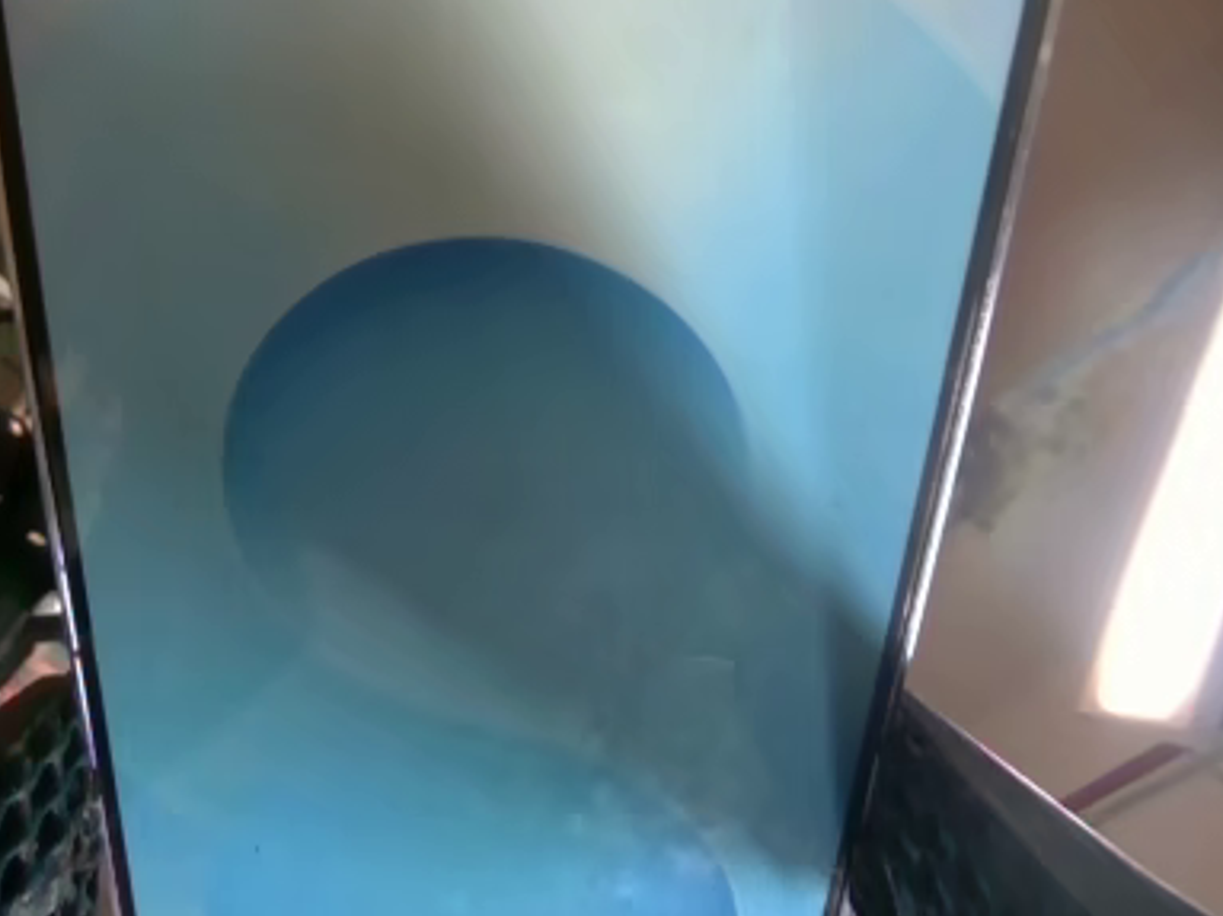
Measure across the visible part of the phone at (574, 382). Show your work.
Physical span ≈ 6.9 cm
Edge pixels: (33, 382), (969, 382)
Span in the image = 969 - 33 = 936 px
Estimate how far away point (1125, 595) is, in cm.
198.9
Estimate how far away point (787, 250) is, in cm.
7.2
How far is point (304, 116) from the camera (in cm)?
7.0
